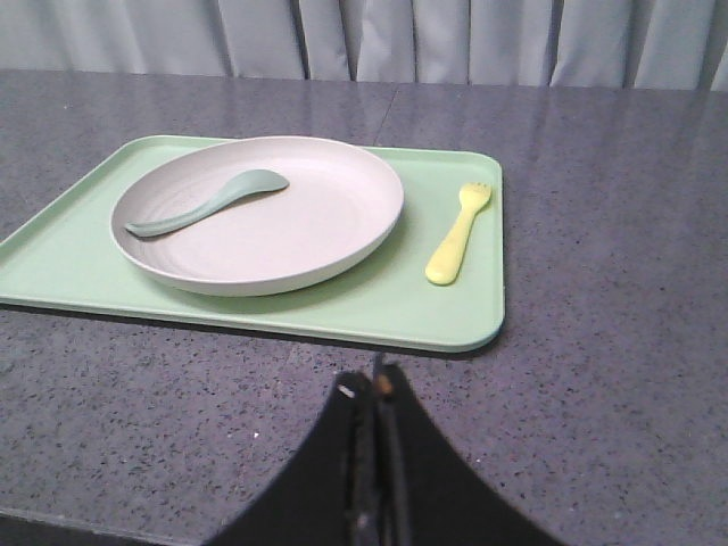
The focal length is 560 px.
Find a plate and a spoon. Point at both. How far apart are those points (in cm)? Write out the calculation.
Plate: pixel (289, 239), depth ~ 43.9 cm
Spoon: pixel (256, 181), depth ~ 49.0 cm
Gap across the image ~ 6.3 cm
Depth gap = 49.0 - 43.9 = 5.1 cm
Total distance = sqrt(gap across the image**2 + depth gap**2) = sqrt(6.3**2 + 5.1**2) = 8.1 cm
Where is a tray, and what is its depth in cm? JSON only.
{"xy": [61, 262], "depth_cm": 42.9}
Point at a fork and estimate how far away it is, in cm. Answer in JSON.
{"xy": [444, 266], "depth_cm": 39.7}
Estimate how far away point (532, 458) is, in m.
0.281
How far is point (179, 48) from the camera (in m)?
0.794
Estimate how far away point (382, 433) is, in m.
0.088
